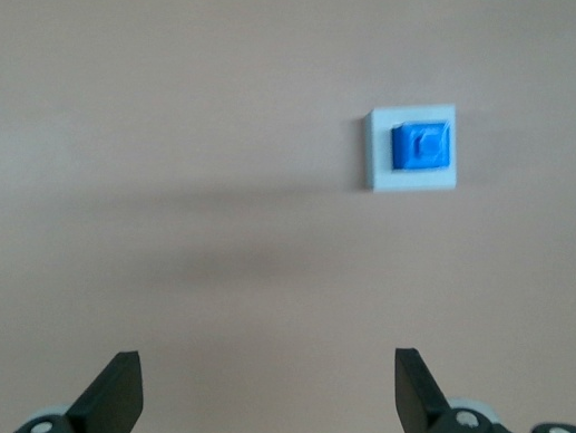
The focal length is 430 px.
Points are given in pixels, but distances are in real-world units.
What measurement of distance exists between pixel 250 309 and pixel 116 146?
276 millimetres

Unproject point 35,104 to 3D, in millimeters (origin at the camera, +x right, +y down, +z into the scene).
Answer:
(-333, -148, 563)

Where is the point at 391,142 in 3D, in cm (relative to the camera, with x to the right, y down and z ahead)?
(11.6, -8.3, 47.4)

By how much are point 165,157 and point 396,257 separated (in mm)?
326

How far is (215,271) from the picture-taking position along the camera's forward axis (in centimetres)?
57.0

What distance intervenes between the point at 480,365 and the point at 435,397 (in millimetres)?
525

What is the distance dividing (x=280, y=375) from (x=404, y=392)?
0.483m

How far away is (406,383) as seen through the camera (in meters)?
0.121

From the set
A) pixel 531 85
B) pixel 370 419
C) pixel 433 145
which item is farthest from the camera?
pixel 370 419

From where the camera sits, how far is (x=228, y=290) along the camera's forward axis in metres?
0.572

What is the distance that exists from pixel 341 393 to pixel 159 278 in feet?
0.935

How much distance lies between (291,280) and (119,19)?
1.326ft

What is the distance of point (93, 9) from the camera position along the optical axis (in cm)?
54.7

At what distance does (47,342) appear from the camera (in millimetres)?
595

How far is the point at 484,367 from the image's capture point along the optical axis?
561 mm

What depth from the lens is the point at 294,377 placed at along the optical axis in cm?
57.8

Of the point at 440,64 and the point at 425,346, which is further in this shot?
the point at 425,346

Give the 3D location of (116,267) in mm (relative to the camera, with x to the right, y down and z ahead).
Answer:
(-228, 67, 578)

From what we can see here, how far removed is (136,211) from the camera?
56.9cm

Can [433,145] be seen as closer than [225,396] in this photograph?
Yes

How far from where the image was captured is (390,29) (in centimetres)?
52.7

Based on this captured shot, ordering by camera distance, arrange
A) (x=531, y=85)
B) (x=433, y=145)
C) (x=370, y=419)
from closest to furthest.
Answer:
(x=433, y=145)
(x=531, y=85)
(x=370, y=419)

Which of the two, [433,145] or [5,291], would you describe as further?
[5,291]
